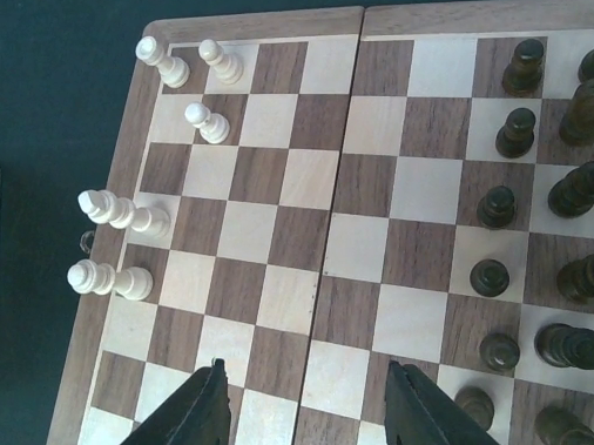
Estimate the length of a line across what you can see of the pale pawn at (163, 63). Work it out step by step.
Physical span ≈ 3.3 cm
Edge pixels: (137, 43), (185, 81)
Span in the image = √((185 − 137)² + (81 − 43)²) = 61 px
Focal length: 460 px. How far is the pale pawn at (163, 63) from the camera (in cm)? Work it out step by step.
Depth = focal length × physical span / span in the image = 460 × 3.3 / 61 = 24.9 cm
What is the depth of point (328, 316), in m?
0.215
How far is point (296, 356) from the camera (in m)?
0.216
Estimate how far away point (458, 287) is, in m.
0.199
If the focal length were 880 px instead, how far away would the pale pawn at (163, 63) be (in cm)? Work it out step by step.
Depth = focal length × physical span / span in the image = 880 × 3.3 / 61 = 47.6 cm
